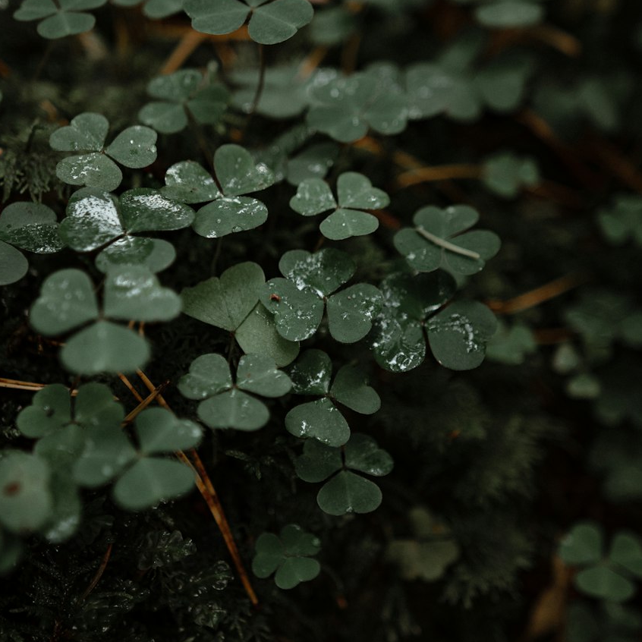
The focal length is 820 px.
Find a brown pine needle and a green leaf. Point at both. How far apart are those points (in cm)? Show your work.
Brown pine needle: pixel (210, 501), depth ≈ 18.9 cm
Green leaf: pixel (446, 240), depth ≈ 20.4 cm
Gap in the image plane ≈ 8.5 cm
Depth gap = 20.4 - 18.9 = 1.5 cm
Total distance = √(gap in the image plane² + depth gap²) = √(8.5² + 1.5²) = 8.6 cm
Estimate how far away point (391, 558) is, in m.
0.215
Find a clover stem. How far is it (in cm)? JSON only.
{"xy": [258, 88], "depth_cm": 20.7}
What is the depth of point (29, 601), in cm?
17.2
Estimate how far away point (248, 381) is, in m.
0.171
